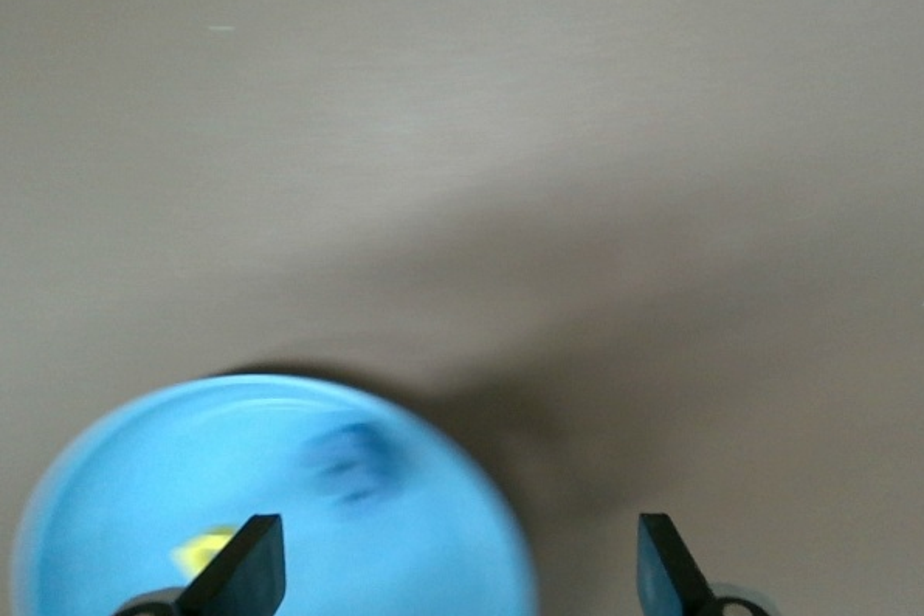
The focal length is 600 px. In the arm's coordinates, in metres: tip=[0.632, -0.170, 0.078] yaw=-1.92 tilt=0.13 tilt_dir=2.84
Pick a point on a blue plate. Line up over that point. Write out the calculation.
Blue plate: pixel (434, 574)
Going straight down, the gripper lands at: (474, 406)
Error right in the picture ≈ -0.019 m
Error up in the picture ≈ -0.071 m
Picture right, in the arm's axes = (cos(yaw), sin(yaw)) = (cos(-1.92), sin(-1.92)) = (-0.342, -0.940)
Picture up, in the arm's axes = (-sin(yaw), cos(yaw)) = (0.940, -0.342)
Move = error right × picture right + error up × picture up = -0.019 × (-0.342, -0.940) + (-0.071) × (0.940, -0.342) = (-0.060, 0.042) m
Goal = tip + move = (0.632, -0.170) + (-0.060, 0.042) = (0.572, -0.128) m
Distance to move = √((-0.060)² + 0.042²) = 0.073 m
Lined up to begin with (within 0.02 m)? 0.073 ≥ 0.02, so no
